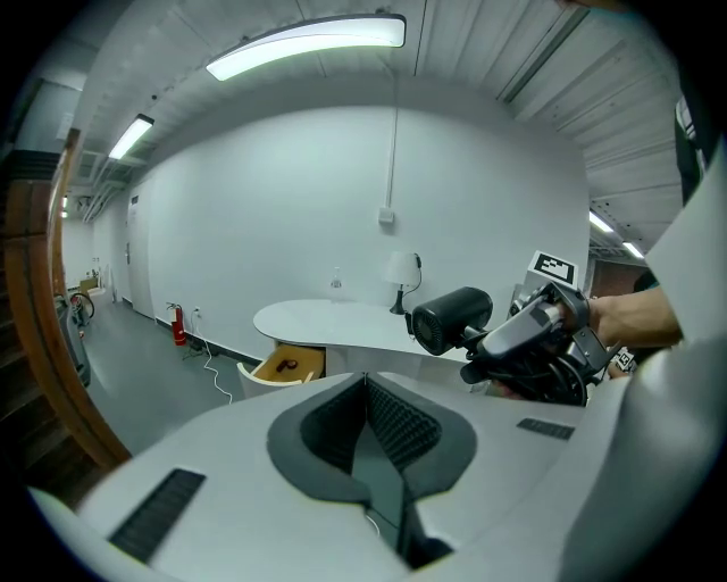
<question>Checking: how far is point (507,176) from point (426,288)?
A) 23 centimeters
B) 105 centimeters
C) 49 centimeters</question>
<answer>B)</answer>
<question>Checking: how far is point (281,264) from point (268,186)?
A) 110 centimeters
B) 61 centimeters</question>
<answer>B)</answer>
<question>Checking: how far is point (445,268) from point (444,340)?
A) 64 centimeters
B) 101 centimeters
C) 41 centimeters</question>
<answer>B)</answer>
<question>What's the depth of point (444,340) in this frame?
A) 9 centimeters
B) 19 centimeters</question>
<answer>B)</answer>
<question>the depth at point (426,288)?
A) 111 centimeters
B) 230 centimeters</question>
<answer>A)</answer>
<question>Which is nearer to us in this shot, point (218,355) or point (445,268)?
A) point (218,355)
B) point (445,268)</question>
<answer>B)</answer>
